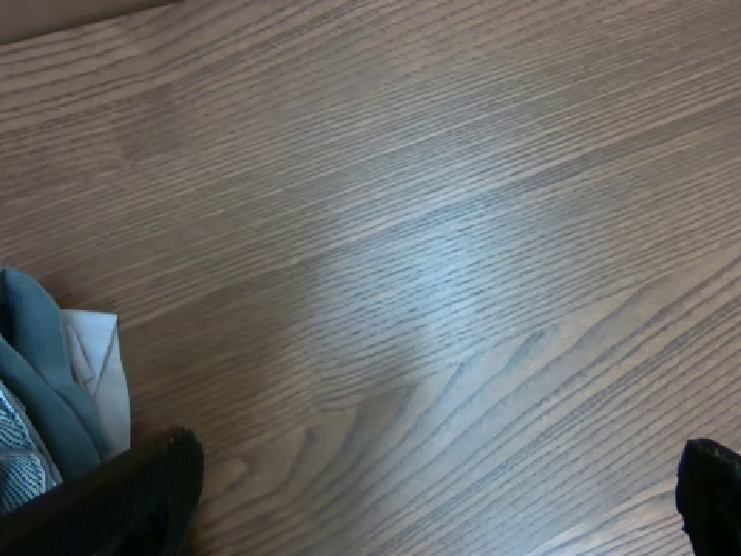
Q: What is the current distance between the fingertips and the white garment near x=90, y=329? A rough figure will do.
A: 23 centimetres
